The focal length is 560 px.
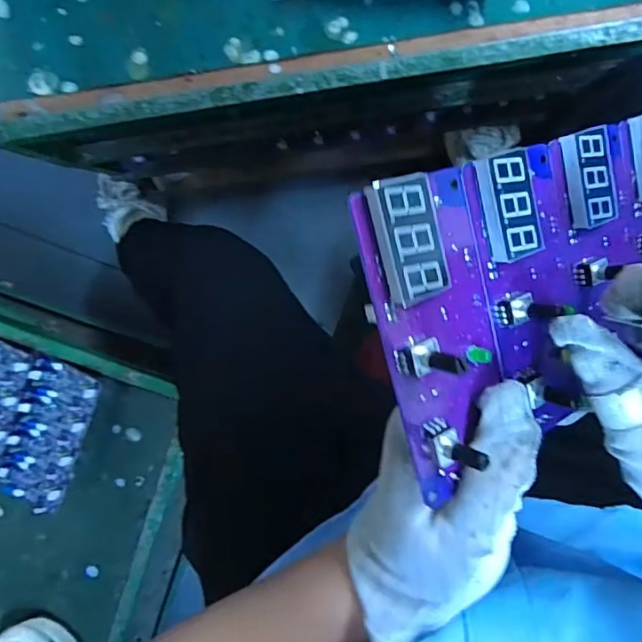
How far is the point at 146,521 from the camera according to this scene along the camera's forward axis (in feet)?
2.879

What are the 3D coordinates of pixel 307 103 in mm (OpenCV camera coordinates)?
(-11, -261, 665)

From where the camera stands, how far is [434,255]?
181mm

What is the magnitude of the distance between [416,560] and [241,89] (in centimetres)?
47.0

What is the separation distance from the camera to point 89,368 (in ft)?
2.822

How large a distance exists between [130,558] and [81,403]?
0.816 ft

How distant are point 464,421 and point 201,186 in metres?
0.829

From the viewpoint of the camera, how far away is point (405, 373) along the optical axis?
0.625 feet

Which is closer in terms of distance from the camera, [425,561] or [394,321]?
[394,321]

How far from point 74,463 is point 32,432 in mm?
70

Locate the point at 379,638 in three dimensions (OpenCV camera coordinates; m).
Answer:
(0.026, 0.128, 0.233)

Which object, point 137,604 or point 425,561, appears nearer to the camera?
point 425,561

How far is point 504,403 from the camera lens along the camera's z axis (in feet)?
0.628

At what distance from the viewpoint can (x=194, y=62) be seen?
56.3 centimetres

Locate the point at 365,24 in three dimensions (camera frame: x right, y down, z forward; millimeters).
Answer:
(45, -287, 524)

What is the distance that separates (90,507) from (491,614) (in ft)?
2.604

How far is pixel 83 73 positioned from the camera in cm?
59.5

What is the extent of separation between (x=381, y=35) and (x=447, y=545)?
0.478 m

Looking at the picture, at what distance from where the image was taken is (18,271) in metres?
1.261

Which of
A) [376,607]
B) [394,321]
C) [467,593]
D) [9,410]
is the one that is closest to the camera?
[394,321]

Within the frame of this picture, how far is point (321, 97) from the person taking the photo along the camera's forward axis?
2.137 feet

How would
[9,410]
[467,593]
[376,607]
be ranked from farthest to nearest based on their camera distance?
1. [9,410]
2. [376,607]
3. [467,593]

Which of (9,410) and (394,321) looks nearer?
(394,321)
